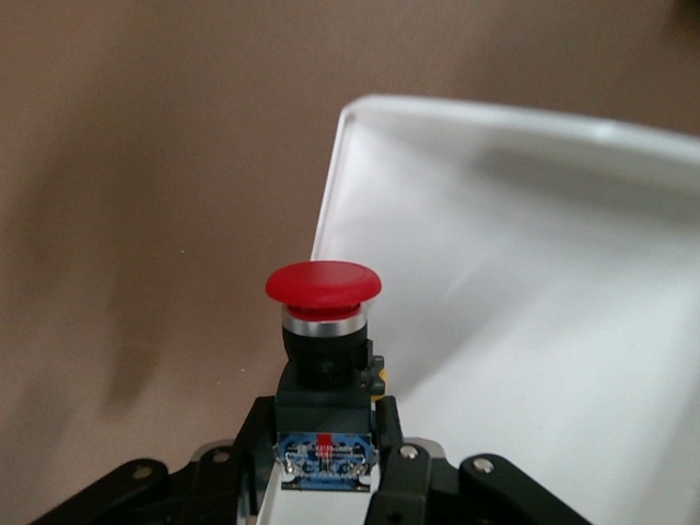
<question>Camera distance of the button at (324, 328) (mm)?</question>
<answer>Roughly 134 mm.</answer>
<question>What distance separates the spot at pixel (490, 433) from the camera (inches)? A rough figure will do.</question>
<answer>11 in, roughly.</answer>
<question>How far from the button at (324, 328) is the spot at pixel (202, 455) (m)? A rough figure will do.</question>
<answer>I'd say 0.05 m.</answer>
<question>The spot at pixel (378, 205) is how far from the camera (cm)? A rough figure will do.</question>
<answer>I'd say 27 cm.</answer>
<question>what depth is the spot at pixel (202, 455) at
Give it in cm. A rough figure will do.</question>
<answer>The camera is 12 cm from the spot at pixel (202, 455).</answer>
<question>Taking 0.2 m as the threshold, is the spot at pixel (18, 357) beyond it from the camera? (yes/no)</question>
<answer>yes</answer>
